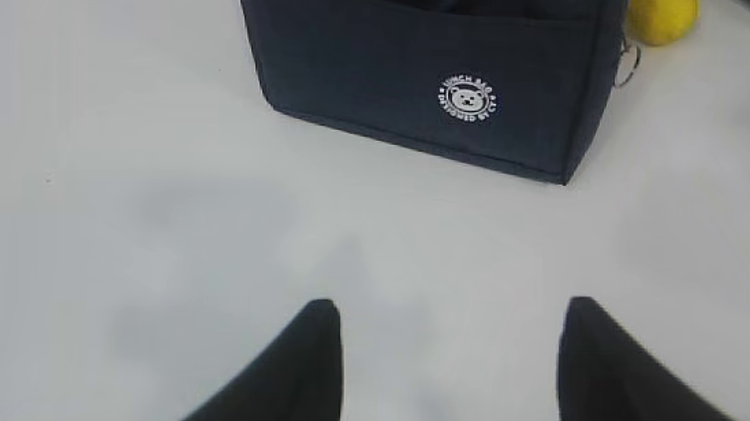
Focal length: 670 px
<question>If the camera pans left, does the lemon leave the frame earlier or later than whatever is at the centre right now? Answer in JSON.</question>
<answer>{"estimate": "earlier"}</answer>
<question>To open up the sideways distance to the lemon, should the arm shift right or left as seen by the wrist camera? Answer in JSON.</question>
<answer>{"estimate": "left"}</answer>
